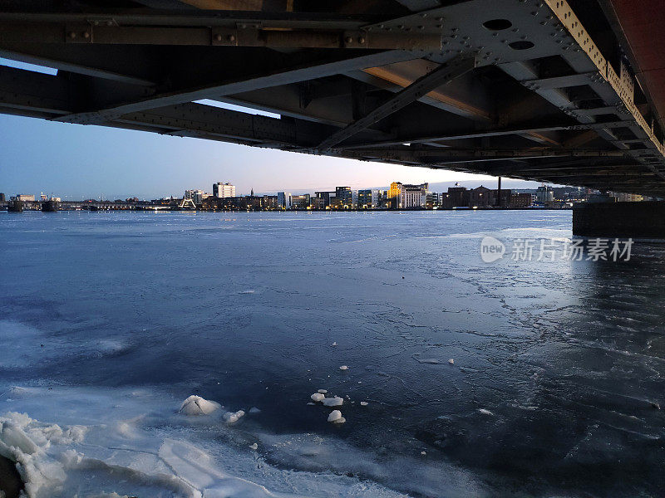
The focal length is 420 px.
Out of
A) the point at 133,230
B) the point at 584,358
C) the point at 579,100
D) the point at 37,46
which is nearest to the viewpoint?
the point at 37,46

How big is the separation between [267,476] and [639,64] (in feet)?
22.8

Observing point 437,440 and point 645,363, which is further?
point 645,363

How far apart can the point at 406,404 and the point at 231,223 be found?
68167 millimetres

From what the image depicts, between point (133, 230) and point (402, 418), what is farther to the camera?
point (133, 230)

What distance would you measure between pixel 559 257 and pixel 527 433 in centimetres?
1725

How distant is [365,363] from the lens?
599cm

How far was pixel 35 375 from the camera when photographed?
18.3 ft

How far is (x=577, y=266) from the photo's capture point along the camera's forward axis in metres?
16.3

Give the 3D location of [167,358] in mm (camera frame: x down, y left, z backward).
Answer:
(1653, 2477, -6285)

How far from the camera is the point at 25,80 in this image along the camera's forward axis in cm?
698

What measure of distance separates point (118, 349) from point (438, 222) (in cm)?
6083

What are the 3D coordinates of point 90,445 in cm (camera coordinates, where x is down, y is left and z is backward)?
(181, 223, -386)

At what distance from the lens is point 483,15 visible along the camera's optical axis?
358 cm

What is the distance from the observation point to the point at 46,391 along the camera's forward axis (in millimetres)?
5043

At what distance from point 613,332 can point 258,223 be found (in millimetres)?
63146

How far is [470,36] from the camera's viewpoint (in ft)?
13.1

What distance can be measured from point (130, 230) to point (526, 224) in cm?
5002

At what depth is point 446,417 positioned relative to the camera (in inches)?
174

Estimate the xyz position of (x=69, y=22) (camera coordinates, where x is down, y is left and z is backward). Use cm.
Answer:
(-204, 237, -377)

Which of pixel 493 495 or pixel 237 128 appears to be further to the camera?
pixel 237 128

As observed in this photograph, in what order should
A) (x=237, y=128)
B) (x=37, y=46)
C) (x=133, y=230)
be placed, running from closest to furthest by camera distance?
(x=37, y=46), (x=237, y=128), (x=133, y=230)

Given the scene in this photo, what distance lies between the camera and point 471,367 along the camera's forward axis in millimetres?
5820
